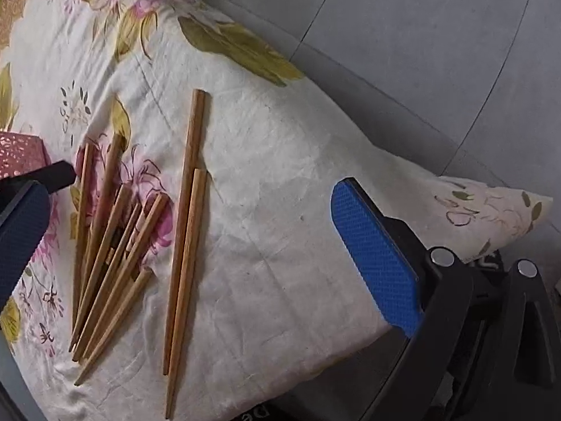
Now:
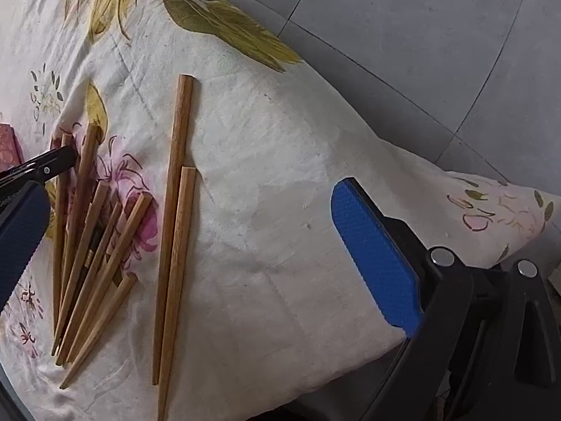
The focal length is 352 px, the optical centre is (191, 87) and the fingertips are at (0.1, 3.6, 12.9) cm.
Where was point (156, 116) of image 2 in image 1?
[173, 125]
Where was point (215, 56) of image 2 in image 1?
[224, 73]
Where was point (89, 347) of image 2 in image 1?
[104, 342]
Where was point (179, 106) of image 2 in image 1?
[193, 116]
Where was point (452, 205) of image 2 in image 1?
[438, 204]
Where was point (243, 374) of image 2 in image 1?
[246, 359]
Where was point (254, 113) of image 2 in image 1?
[256, 120]
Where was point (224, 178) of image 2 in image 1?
[230, 177]
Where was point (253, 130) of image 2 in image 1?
[254, 135]
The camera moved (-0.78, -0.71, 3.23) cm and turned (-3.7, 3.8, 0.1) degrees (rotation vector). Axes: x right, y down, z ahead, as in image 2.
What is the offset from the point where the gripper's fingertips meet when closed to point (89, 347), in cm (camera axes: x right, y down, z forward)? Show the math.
Match in image 1: (104, 342)
Lens distortion: too large to triangulate
Depth ≈ 24.4 cm
Right of the camera ≈ -9.2 cm
Down from the camera ≈ 23.5 cm
Offset = (right, down, depth) − fingertips = (-9.2, 23.5, 24.4) − (0.1, 3.6, 12.9) = (-9.3, 19.9, 11.5) cm
Would closing now pinch that exact spot? no
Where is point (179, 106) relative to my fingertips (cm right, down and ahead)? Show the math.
Match in image 1: (193, 116)
Lens distortion: small
Without the rotation = (193, 116) rotated by (3.7, -3.8, -0.1) degrees = (170, 93)
Parallax in y = 93 − 106 = -13 px
Pixels from centre = 93 − 87 = 6 px
Depth = (focal length × move down − pixels from centre × move ahead) ÷ parallax = (352 × (-0.71) − 6 × 3.23) ÷ (-13) = (-249.92 − 19.38) ÷ (-13) = -269.3 ÷ (-13) = 20.7 cm
Right of the camera = (x − centre x) × depth ÷ focal length = (179 − 191) × 20.7 ÷ 352 = -0.7 cm
Down from the camera = (y − centre y) × depth ÷ focal length = (106 − 87) × 20.7 ÷ 352 = 1.1 cm
Offset = (right, down, depth) − fingertips = (-0.7, 1.1, 20.7) − (0.1, 3.6, 12.9) = (-0.8, -2.5, 7.8) cm
Would closing now pinch that exact spot? no
